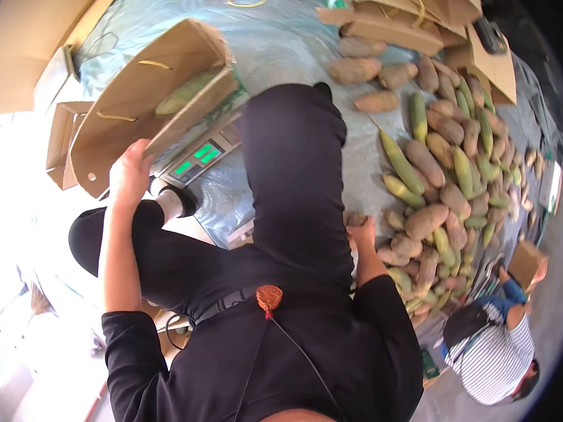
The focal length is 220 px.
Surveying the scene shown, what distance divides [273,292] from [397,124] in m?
0.650

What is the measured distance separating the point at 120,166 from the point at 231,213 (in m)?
0.455

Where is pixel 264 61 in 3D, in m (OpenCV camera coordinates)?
(-0.037, -0.456, 0.541)

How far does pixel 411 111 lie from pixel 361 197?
345 millimetres

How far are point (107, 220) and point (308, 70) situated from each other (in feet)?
2.082

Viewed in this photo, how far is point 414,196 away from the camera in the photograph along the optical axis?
0.595 metres

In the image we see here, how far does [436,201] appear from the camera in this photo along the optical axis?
589 mm

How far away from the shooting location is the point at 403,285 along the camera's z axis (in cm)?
70.0

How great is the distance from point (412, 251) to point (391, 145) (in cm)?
36.4

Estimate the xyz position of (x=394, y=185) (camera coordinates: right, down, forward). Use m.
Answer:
(0.360, -0.078, 0.616)

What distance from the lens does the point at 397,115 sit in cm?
58.9

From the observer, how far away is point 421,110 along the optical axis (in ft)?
1.751

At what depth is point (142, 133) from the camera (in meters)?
0.498

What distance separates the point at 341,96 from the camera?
0.566 m

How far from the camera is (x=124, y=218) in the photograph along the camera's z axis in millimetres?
255

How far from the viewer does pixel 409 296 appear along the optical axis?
0.732 metres

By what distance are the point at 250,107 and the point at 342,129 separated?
10.5 cm

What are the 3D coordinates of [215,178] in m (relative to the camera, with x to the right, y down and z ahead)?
(-0.209, -0.104, 0.662)
